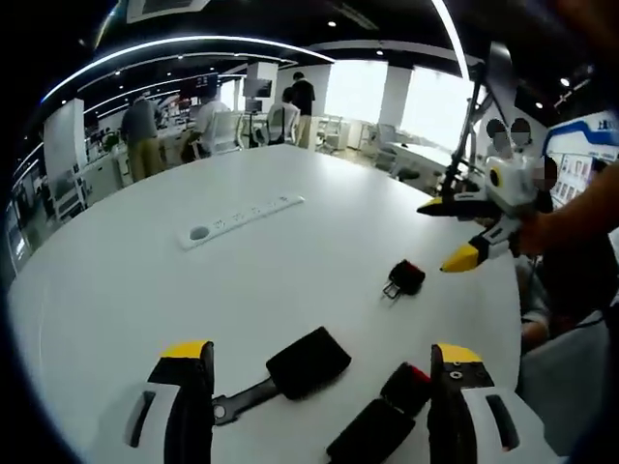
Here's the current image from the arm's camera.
**Which is the more distant of the surface at column 351, row 93 and the surface at column 418, row 180?**
The surface at column 351, row 93.

**If I'm looking through this camera, how far away is the surface at column 464, row 334 in cm? Roughly is fine.**
24 cm.

**camera to the surface at column 241, row 229 distance pls
Give it in cm. Roughly is fine.**
37 cm.

**ok so the surface at column 465, row 288 and the surface at column 207, row 209, which one is further away from the camera in this shot**
The surface at column 207, row 209.

**What is the depth value of the surface at column 304, row 143 in cm? Roughly is fine.**
326 cm.

